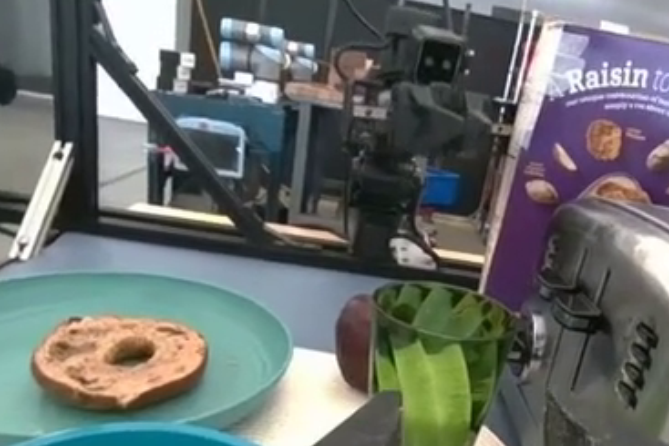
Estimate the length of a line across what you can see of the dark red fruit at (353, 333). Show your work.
Physical size ≈ 6.8 cm
Opposite edges: (351, 384), (355, 295)
Size in pixels = √((355 − 351)² + (384 − 295)²) = 89 px
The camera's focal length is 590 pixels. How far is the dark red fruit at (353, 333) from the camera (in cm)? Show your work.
Distance from the camera = focal length × physical size ÷ size in pixels = 590 × 6.8 ÷ 89 = 45.1 cm
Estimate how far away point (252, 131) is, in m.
2.703
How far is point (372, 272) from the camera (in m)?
0.744
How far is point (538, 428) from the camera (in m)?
0.390
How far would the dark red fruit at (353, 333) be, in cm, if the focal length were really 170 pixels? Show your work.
Distance from the camera = focal length × physical size ÷ size in pixels = 170 × 6.8 ÷ 89 = 13.0 cm
